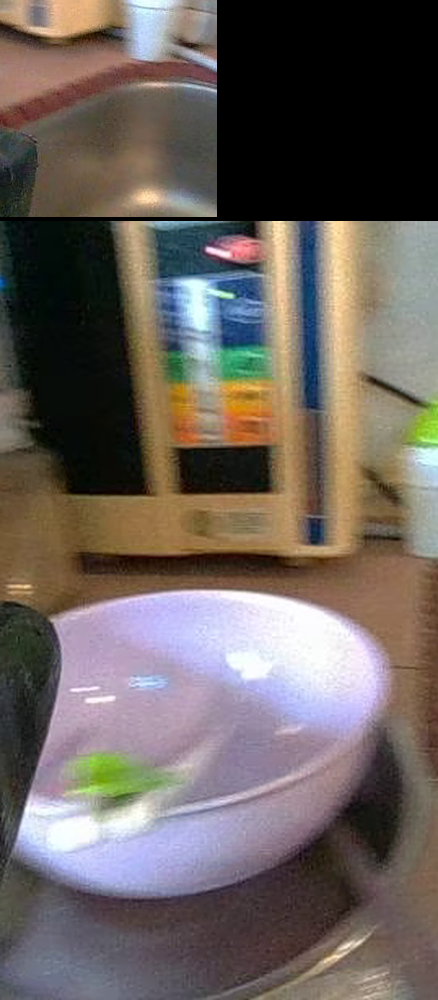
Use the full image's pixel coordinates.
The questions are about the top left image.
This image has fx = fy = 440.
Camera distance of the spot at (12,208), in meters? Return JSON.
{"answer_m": 0.081}
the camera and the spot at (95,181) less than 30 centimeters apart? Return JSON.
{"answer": false}
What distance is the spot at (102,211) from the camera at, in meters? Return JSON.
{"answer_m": 0.403}
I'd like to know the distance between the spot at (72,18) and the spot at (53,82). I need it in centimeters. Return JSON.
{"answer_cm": 7.9}
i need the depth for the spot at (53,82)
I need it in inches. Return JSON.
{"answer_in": 14.3}
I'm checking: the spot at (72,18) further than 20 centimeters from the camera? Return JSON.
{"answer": true}
